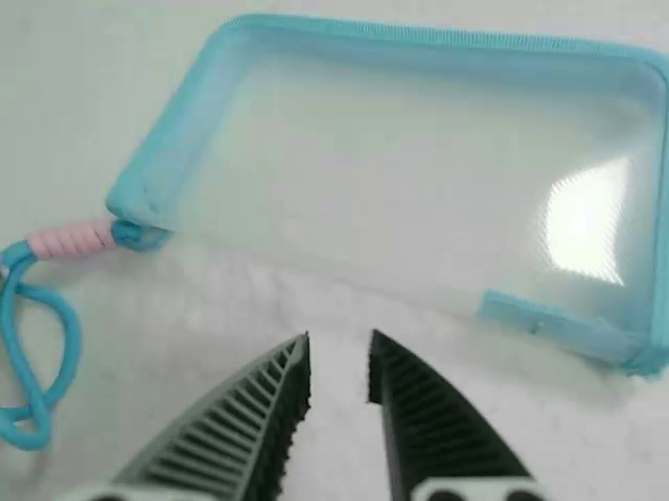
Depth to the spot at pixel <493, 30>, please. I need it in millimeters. About 256 mm.
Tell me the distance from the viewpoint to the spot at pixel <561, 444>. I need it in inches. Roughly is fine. I'd say 7 in.
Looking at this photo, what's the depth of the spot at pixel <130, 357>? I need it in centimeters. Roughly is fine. 22 cm, roughly.
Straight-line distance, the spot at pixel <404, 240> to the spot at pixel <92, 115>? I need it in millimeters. Estimated: 194 mm.
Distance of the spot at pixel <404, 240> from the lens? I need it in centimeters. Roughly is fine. Somewhere near 22 cm.
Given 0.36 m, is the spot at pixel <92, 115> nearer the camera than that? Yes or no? yes
